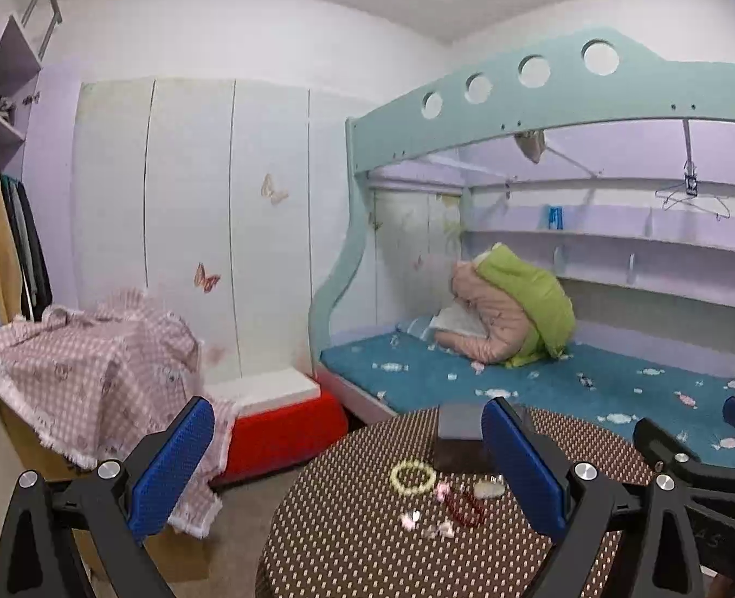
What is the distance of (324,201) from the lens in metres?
1.630

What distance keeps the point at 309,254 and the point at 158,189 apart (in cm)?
79.9

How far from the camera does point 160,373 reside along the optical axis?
892mm

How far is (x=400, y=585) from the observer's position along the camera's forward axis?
9.44 inches

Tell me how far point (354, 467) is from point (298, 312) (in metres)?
1.247

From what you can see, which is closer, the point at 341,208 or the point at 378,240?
the point at 341,208

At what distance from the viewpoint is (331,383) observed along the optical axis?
1558mm

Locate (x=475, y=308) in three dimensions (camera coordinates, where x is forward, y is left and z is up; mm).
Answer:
(1584, -534, -45)

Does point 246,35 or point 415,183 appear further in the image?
point 415,183

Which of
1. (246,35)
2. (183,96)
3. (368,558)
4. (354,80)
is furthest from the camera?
(354,80)

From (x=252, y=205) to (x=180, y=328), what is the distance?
2.193ft

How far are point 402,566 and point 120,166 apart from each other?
159.2 centimetres

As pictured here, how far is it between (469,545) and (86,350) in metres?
0.808

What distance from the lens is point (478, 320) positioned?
156.7cm

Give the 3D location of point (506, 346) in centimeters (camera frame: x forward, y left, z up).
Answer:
(140.1, -62.9, -21.0)

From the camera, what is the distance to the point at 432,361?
5.078 feet

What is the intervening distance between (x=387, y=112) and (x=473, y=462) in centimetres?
142.8

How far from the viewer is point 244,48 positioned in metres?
1.249

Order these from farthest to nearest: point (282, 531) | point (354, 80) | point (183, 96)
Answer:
point (354, 80) → point (183, 96) → point (282, 531)

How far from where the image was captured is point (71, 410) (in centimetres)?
47.8

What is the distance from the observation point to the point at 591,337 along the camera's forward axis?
5.064 feet

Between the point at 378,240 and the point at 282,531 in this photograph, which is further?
the point at 378,240

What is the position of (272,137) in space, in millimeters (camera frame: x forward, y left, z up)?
(1425, 449, 785)
